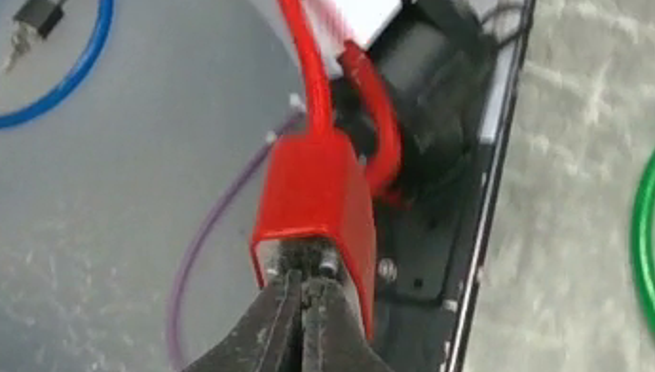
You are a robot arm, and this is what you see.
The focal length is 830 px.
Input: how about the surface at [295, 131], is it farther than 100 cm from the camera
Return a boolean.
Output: False
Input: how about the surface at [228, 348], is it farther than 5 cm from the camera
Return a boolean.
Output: True
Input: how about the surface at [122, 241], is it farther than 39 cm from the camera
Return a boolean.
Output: True
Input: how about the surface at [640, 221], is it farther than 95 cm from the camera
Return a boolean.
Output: False
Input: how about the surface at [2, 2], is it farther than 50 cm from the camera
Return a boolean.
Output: True
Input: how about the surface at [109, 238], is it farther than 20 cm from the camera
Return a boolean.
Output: True
